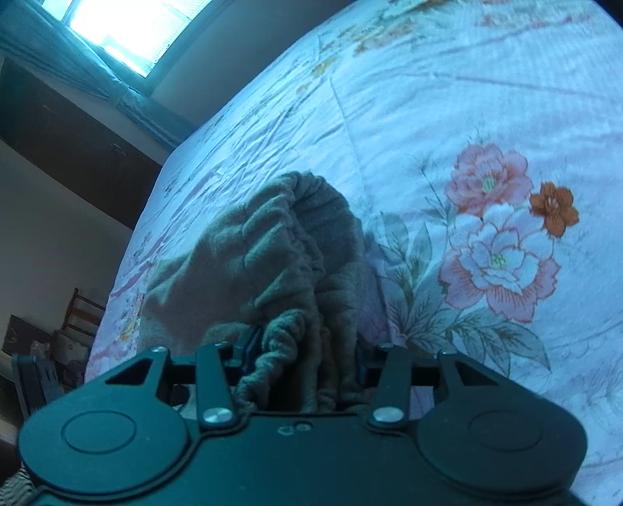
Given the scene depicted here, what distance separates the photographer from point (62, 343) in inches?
56.08

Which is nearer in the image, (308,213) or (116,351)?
(308,213)

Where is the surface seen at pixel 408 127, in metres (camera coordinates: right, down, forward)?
(0.084, -0.112, 0.208)

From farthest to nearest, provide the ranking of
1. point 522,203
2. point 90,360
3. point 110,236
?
point 110,236, point 90,360, point 522,203

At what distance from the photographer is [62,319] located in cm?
155.5

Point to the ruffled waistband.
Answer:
[280, 233]

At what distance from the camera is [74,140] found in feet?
4.803

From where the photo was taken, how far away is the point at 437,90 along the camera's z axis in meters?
0.205

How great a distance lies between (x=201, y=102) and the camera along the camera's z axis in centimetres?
141.6

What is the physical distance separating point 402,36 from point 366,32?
0.153 metres

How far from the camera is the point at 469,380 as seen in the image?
71mm

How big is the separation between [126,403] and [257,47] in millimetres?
1613

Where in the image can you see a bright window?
[128,27]

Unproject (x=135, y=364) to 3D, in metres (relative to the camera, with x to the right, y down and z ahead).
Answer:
(-0.053, 0.031, 0.075)

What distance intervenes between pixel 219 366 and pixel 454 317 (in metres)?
0.108

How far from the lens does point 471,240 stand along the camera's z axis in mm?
134

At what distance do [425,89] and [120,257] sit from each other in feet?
8.332

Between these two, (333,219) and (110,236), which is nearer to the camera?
(333,219)

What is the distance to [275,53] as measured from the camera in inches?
47.00
